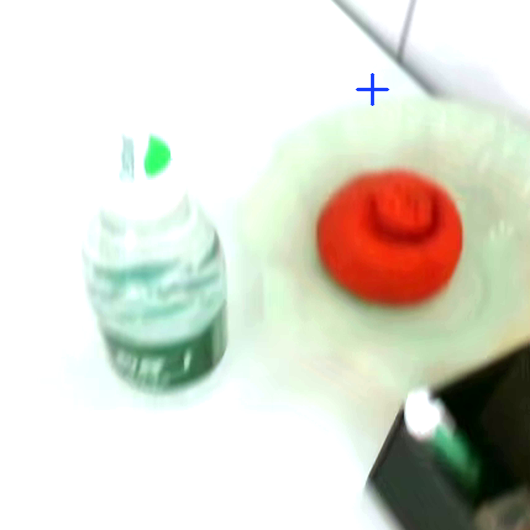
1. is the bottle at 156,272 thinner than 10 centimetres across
Yes
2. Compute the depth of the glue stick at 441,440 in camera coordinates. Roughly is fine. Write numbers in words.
Thirty-one centimetres
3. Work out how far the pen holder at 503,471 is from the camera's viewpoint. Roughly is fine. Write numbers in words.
Thirty-nine centimetres
